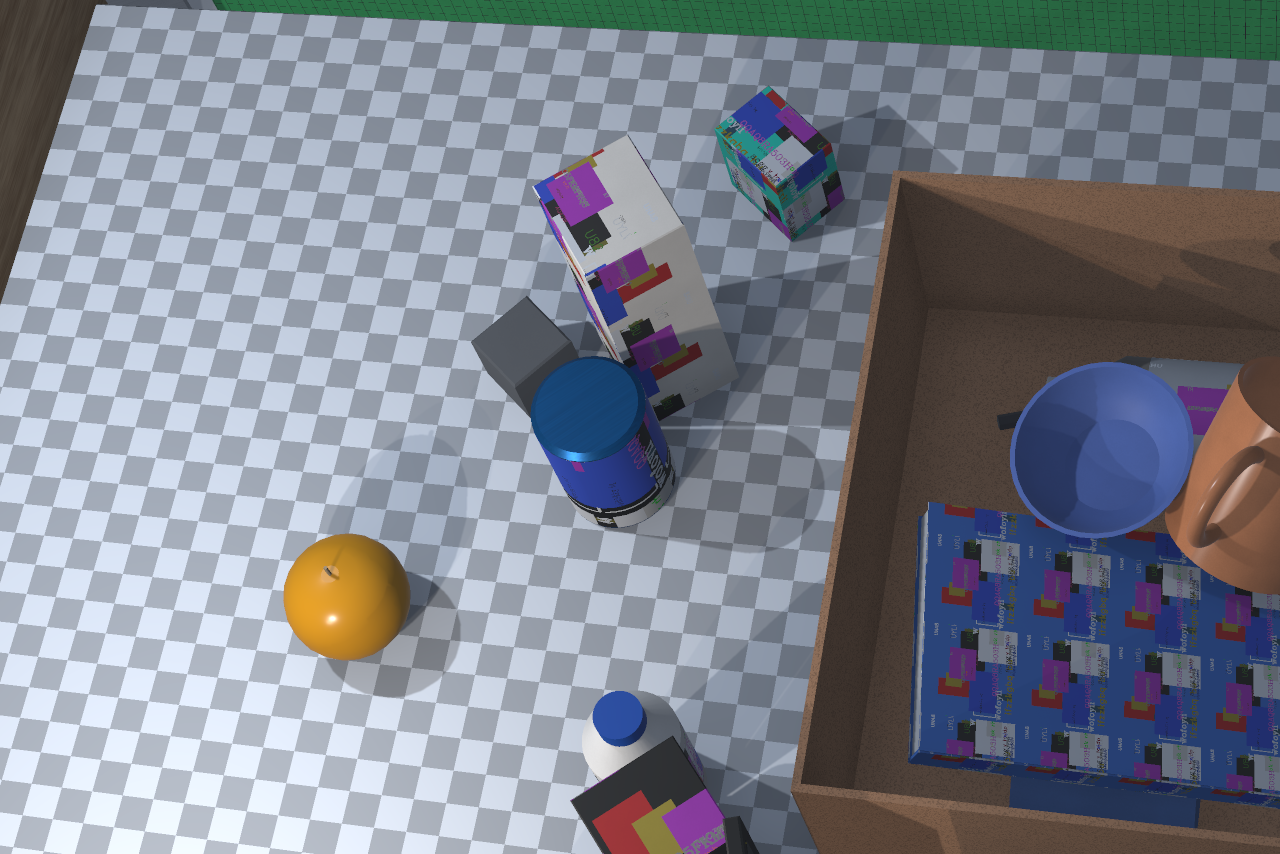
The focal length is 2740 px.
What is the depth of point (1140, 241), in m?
1.689
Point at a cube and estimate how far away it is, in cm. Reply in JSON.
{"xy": [523, 351], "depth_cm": 181.2}
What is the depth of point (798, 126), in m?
1.818
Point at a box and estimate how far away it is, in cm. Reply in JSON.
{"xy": [780, 163], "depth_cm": 180.8}
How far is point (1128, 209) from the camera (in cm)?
165.7
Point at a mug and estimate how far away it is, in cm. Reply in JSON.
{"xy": [1236, 486], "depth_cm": 152.1}
